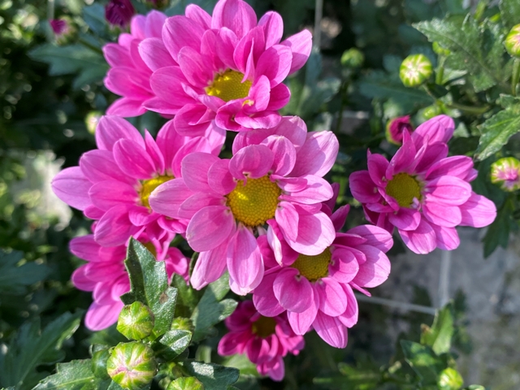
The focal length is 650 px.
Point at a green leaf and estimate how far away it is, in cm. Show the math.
Pixel: (149, 285)
Edges: (131, 239), (168, 330)
Size in the image = sqrt((168 - 131)^2 + (330 - 239)^2) = 98 px
True size ≈ 3.2 cm
Distance from the camera = focal length * true size / size in the image = 650 * 3.2 / 98 = 21.2 cm
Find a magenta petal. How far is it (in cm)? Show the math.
Pixel: (316, 154)
Edges: (298, 175), (333, 133)
Size in the image = sqrt((333 - 298)^2 + (175 - 133)^2) = 55 px
True size ≈ 1.7 cm
Distance from the camera = focal length * true size / size in the image = 650 * 1.7 / 55 = 20.1 cm
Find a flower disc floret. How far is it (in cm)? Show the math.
Pixel: (254, 201)
Edges: (233, 214), (277, 185)
Size in the image = sqrt((277 - 233)^2 + (214 - 185)^2) = 53 px
True size ≈ 1.7 cm
Distance from the camera = focal length * true size / size in the image = 650 * 1.7 / 53 = 20.8 cm
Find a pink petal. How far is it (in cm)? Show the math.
Pixel: (210, 227)
Edges: (189, 245), (229, 210)
Size in the image = sqrt((229 - 189)^2 + (245 - 210)^2) = 53 px
True size ≈ 1.7 cm
Distance from the camera = focal length * true size / size in the image = 650 * 1.7 / 53 = 20.8 cm
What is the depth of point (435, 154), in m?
0.23
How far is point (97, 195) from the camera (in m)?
0.22
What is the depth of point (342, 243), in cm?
21.9
